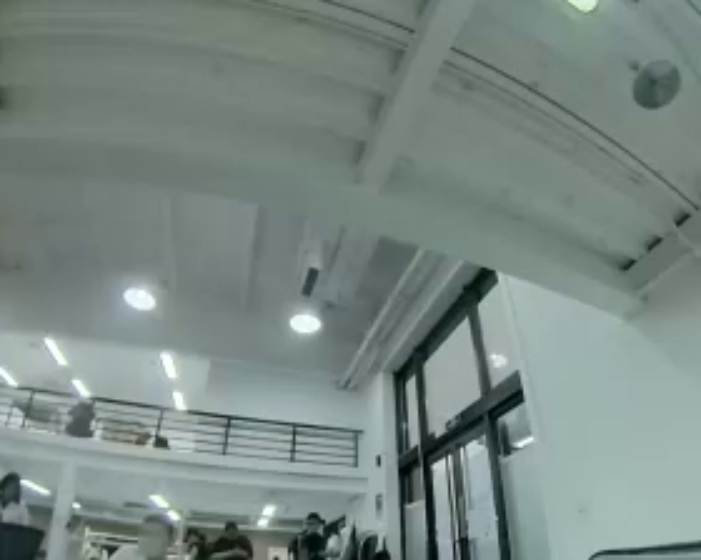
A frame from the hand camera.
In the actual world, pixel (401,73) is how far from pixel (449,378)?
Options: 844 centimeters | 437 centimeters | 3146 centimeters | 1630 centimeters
437 centimeters
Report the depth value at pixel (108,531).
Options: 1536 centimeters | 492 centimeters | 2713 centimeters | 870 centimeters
492 centimeters
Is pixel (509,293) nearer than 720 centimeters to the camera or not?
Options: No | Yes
Yes
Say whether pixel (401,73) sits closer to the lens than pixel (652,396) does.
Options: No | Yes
Yes
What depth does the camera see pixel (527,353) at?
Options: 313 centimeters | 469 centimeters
313 centimeters
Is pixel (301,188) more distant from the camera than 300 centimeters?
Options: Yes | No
No
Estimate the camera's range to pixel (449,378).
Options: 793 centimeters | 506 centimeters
506 centimeters
